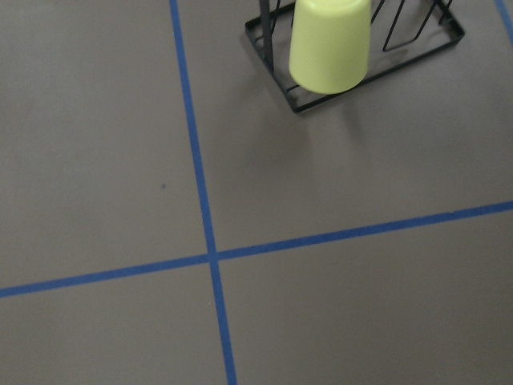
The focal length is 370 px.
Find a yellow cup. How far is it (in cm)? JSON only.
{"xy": [330, 43], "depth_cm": 30.8}
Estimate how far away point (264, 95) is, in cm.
44.9
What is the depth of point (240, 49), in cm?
46.1
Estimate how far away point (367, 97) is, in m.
0.443
